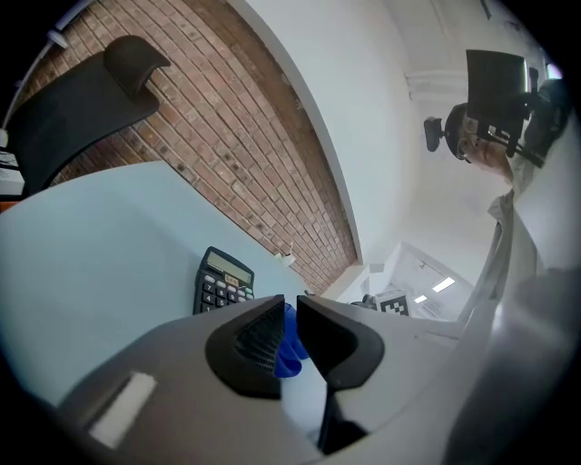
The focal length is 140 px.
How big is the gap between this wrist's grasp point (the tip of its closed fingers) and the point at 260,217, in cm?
71.0

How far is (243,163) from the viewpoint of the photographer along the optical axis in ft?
1.961

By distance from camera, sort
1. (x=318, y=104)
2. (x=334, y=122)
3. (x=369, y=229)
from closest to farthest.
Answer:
1. (x=318, y=104)
2. (x=334, y=122)
3. (x=369, y=229)

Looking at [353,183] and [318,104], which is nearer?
[318,104]

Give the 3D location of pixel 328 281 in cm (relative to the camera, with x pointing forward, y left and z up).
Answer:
(169.7, -49.1, -65.7)

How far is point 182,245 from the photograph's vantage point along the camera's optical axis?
25.5cm

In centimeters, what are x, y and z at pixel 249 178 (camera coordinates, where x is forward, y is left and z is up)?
(64.7, 20.7, 26.3)

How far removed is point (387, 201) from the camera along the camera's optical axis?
1219 mm

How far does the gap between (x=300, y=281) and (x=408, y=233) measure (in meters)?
1.843

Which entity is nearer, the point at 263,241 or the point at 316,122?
the point at 316,122

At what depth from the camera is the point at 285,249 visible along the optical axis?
1.009 meters

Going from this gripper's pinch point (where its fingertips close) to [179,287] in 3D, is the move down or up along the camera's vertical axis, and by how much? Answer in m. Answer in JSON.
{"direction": "down", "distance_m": 0.041}

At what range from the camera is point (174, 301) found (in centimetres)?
15.8

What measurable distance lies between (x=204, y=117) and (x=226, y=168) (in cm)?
24.5

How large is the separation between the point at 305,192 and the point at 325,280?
1.199 metres

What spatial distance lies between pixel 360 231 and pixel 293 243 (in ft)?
2.146

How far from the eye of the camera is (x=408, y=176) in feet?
4.271

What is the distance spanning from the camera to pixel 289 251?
103.9 cm

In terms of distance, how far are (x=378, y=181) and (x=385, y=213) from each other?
1.683 feet

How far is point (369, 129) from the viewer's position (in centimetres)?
69.9

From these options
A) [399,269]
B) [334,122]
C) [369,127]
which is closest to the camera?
[334,122]

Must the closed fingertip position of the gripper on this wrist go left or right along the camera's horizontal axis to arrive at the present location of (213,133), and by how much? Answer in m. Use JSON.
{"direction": "left", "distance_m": 0.335}

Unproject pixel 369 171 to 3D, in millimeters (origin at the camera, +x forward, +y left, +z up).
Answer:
(873, -571, 434)

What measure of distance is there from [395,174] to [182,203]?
1.623 m

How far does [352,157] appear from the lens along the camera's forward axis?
2.424 feet

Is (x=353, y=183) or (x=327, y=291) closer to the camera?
(x=353, y=183)

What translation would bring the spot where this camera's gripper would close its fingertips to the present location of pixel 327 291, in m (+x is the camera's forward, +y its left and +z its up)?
(1.693, -0.508, -0.795)
